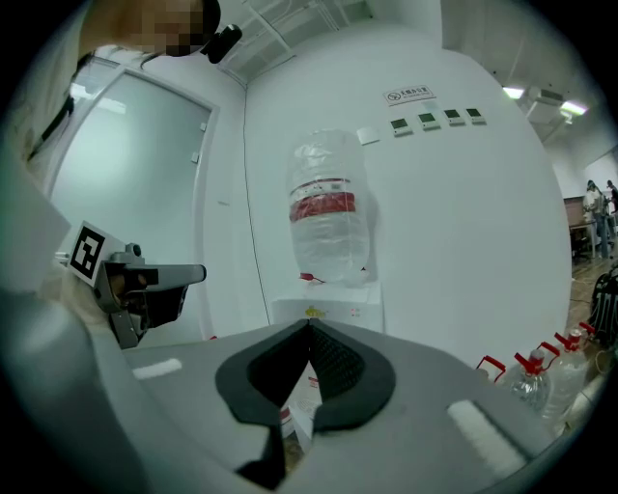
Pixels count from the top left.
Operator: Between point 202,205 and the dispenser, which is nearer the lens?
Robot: dispenser
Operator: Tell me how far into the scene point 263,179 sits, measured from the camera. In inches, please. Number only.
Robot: 33.5
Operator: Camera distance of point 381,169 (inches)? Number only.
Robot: 21.1
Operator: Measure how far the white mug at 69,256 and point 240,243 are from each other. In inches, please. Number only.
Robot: not in frame
